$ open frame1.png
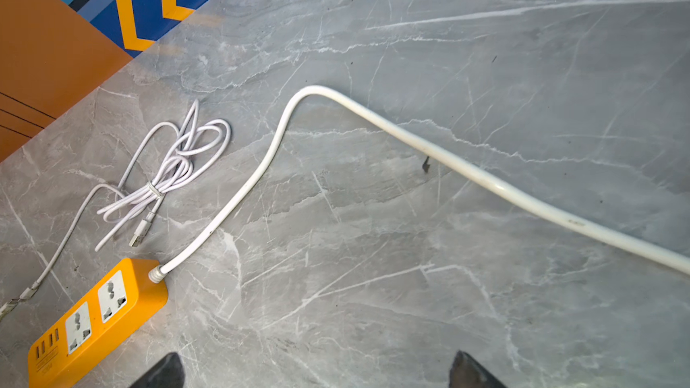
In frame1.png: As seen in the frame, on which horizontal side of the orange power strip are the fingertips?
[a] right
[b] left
[a]
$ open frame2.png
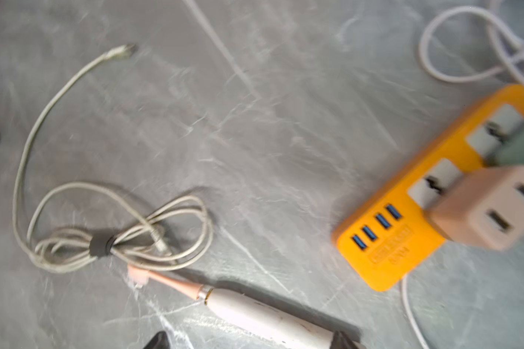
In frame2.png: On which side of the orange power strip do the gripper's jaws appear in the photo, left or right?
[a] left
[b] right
[a]
